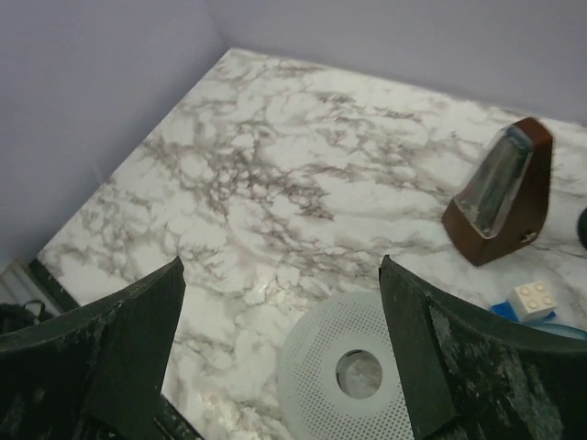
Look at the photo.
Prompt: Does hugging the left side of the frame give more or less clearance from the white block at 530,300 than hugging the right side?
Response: More.

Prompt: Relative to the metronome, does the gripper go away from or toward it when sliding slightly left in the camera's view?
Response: Away from.

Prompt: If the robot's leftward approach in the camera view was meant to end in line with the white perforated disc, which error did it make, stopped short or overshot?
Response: Overshot.

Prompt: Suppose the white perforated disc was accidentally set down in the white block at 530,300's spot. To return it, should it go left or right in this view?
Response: Left.

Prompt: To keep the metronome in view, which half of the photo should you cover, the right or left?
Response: Left.

